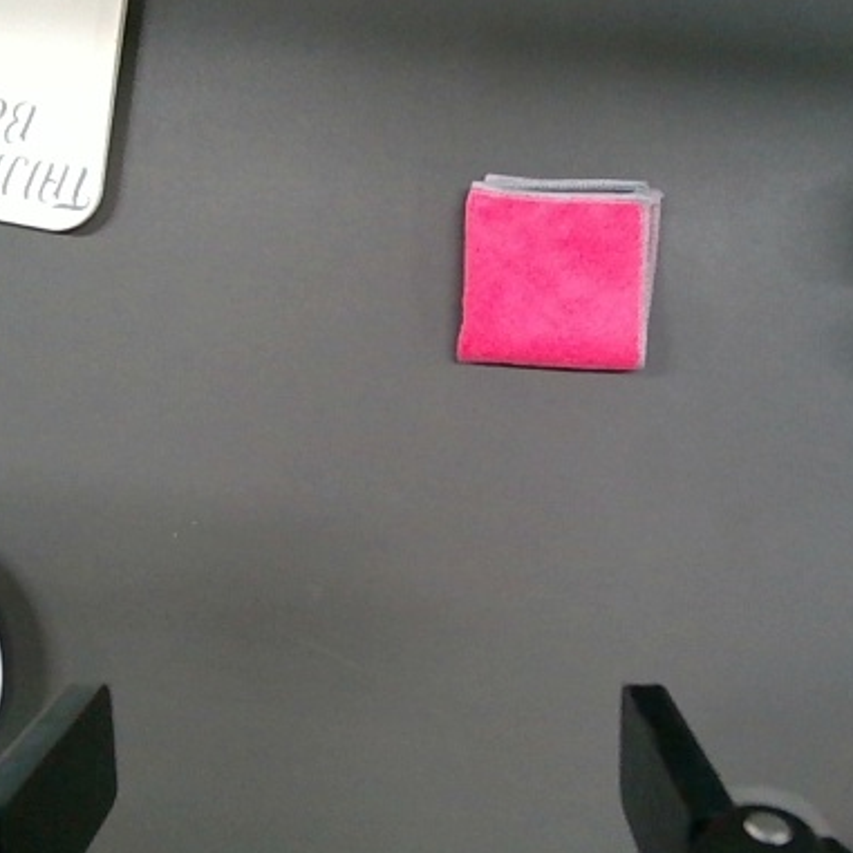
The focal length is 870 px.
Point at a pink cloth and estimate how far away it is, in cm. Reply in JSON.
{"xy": [558, 258], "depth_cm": 55.8}
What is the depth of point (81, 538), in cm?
64.6
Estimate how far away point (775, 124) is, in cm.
54.7
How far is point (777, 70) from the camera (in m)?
0.543
